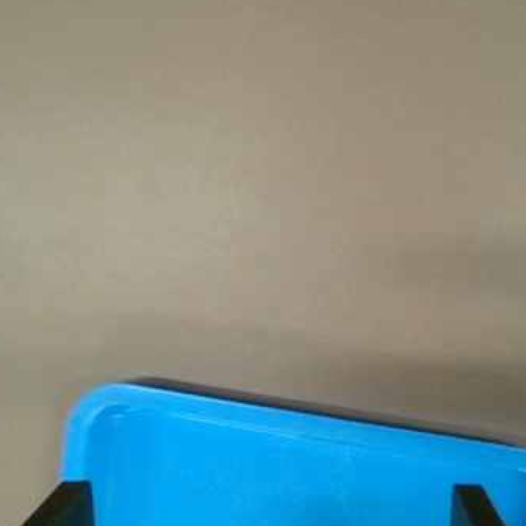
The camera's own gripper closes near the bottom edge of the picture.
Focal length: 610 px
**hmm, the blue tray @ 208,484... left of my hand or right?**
left

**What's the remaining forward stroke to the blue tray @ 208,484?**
9.5 inches

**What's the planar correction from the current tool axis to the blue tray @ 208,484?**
left 2.3 inches / down 3.6 inches

